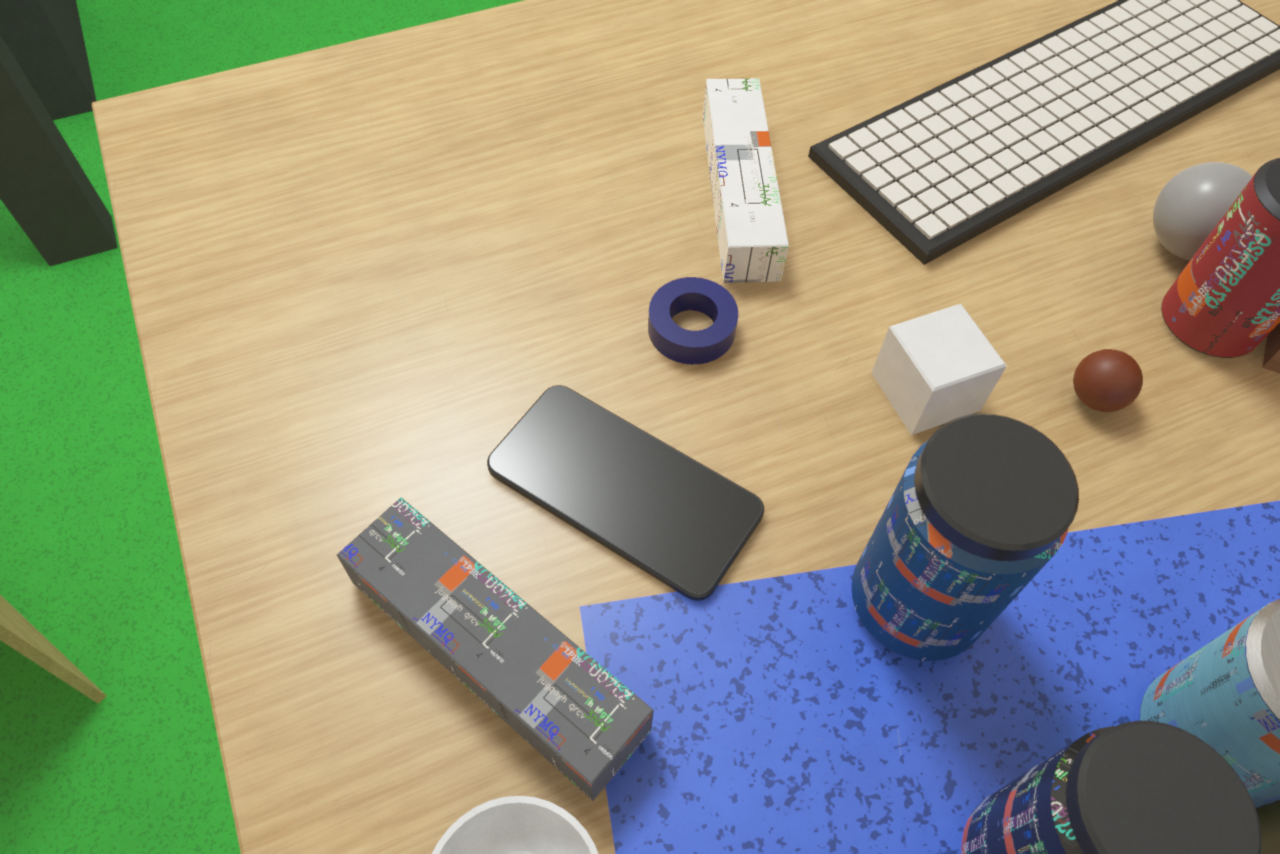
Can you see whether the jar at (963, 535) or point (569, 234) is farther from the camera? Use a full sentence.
Of the jar at (963, 535) and point (569, 234), the more remote from the camera is point (569, 234).

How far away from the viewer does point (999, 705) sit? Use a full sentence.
Point (999, 705) has a depth from the camera of 0.517 m.

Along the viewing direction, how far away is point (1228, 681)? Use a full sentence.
Point (1228, 681) has a depth from the camera of 0.435 m.

